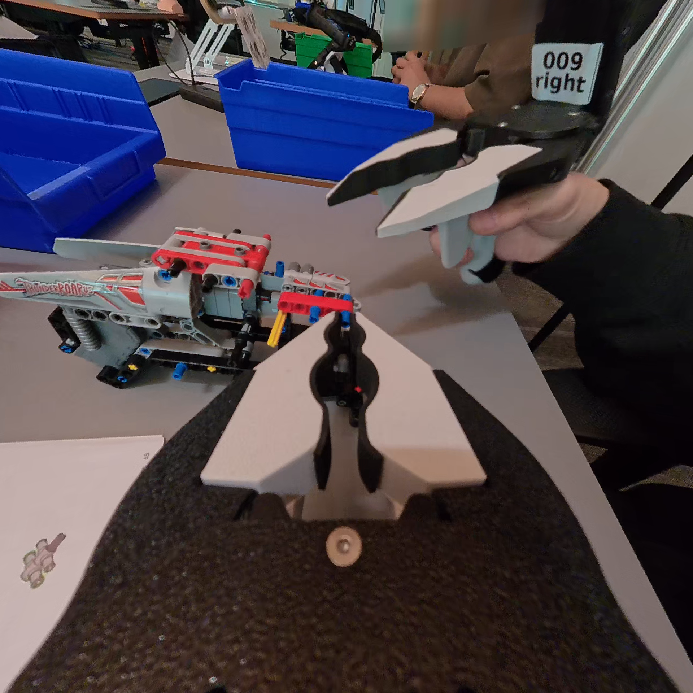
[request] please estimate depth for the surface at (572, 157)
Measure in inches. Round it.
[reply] It's about 6 in away.
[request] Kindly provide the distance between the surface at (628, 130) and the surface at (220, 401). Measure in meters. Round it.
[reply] My estimate is 4.07 m.
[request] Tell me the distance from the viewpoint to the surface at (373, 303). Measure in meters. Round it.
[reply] It's roughly 0.27 m from the lens.
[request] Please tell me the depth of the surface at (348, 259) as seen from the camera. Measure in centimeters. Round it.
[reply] Maybe 32 cm.
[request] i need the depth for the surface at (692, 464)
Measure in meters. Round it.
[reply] 0.26 m or so.
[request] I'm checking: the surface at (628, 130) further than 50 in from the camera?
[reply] yes
